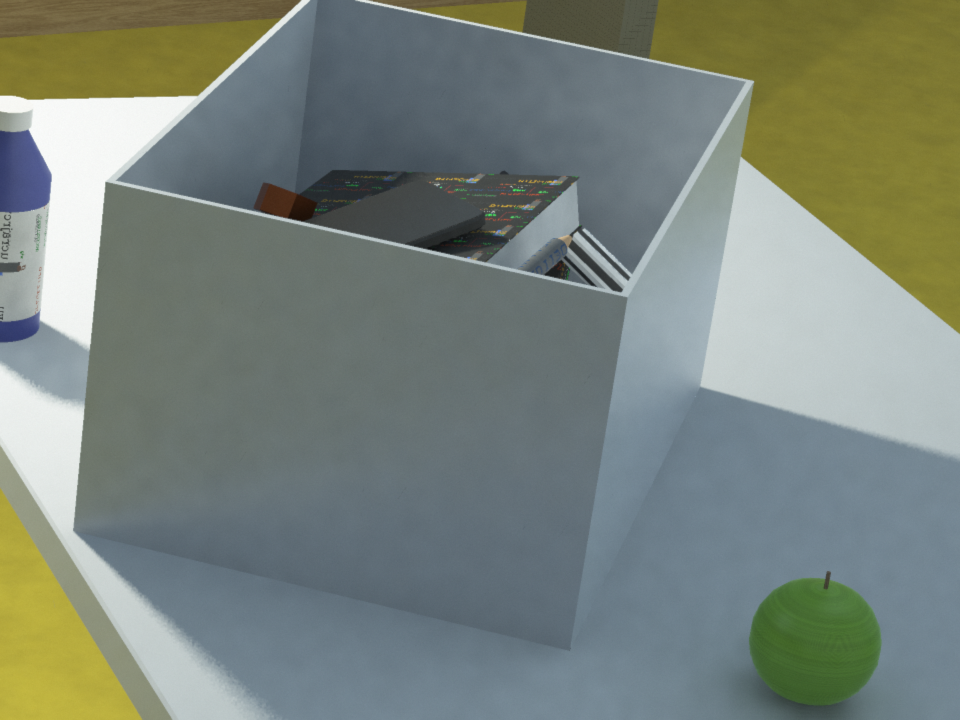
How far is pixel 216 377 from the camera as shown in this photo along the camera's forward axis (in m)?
1.86

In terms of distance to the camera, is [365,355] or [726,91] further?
[726,91]

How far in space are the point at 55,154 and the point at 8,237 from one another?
35.3 centimetres

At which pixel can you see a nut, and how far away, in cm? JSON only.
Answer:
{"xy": [284, 203], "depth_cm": 198.7}

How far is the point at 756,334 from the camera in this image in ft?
7.64

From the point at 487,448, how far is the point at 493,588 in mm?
86

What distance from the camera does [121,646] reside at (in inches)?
71.86

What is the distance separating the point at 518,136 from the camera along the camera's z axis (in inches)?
86.38

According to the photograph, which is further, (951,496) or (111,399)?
(951,496)

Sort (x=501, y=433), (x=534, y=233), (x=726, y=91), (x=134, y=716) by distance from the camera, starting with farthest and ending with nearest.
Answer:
1. (x=134, y=716)
2. (x=726, y=91)
3. (x=534, y=233)
4. (x=501, y=433)

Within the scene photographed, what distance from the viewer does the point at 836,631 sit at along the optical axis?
5.961ft

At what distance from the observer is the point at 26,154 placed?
2113 millimetres

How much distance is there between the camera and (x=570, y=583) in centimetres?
185.8

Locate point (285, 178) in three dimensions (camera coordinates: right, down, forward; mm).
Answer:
(-130, -122, 2215)

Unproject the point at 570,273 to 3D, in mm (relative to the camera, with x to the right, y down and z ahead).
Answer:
(61, -58, 2221)

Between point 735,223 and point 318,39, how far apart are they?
0.45m

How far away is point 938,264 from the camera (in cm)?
473.8

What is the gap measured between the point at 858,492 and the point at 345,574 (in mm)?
391
